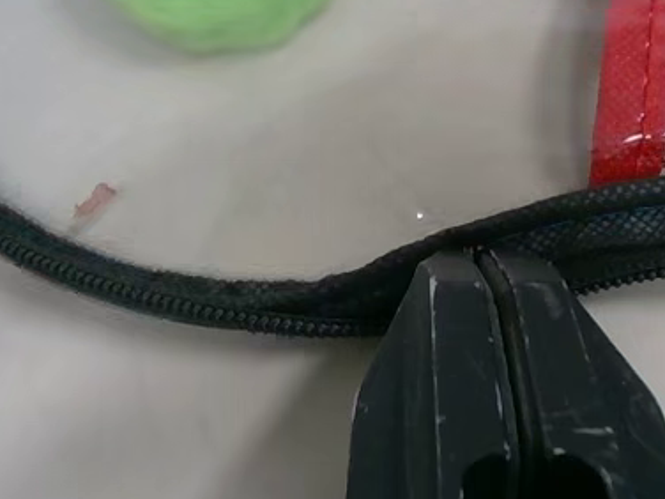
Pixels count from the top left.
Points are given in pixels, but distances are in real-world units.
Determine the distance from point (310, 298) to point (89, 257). 3.8 centimetres
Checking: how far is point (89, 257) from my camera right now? 10.9 centimetres
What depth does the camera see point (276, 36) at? 12.5 centimetres
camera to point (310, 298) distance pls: 9.2 centimetres
